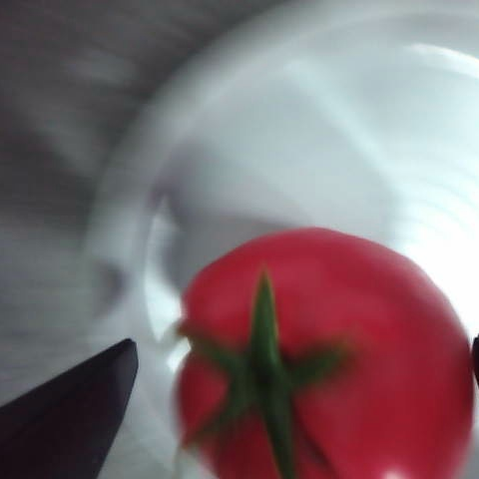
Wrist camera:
If the tomato @ (384,413) slid sideways at a constant speed, which way, right or left, would get it out of the photo sooner?
A: left
B: right
B
Suppose the image were accidentally flipped left-to-right. On which side of centre would the tomato @ (384,413) then be, right or left?
A: left
B: right
A
